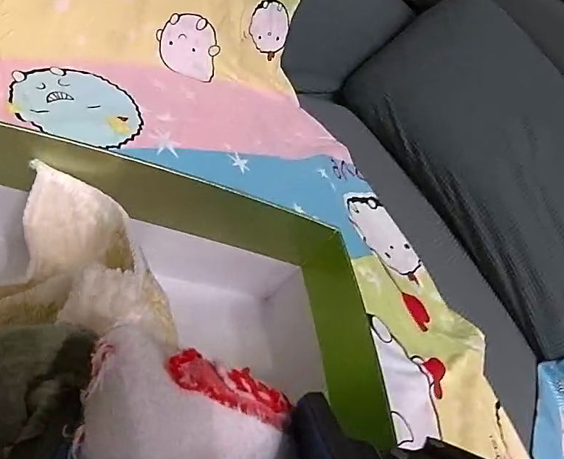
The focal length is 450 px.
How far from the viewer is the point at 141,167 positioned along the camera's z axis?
0.171 metres

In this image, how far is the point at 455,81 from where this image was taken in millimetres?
632

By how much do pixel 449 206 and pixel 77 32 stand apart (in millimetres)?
529

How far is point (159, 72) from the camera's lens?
0.380 meters

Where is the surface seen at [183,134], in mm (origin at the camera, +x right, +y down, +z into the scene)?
(-72, -73, 328)

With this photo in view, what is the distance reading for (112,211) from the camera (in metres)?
0.151

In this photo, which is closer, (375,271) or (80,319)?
(80,319)

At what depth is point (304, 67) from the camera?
647 millimetres

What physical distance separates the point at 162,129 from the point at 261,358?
0.600ft

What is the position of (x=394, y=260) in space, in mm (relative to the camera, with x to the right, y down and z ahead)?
(111, 28, 426)

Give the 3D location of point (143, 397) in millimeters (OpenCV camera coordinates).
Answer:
(-28, 34, 84)

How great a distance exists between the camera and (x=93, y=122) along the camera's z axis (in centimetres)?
27.6

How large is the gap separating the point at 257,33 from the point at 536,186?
440 mm

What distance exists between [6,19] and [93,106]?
0.368 feet

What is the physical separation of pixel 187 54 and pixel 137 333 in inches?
14.90

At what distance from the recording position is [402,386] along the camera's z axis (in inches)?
11.65

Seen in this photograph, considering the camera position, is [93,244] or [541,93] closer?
[93,244]

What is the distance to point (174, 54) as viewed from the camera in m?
0.402

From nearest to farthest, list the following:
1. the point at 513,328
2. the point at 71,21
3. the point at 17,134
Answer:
1. the point at 17,134
2. the point at 71,21
3. the point at 513,328

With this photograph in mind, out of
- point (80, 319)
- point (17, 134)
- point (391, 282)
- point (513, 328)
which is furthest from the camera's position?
point (513, 328)

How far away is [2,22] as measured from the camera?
10.66 inches

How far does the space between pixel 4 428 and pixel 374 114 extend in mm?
672

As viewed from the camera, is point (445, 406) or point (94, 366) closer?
point (94, 366)
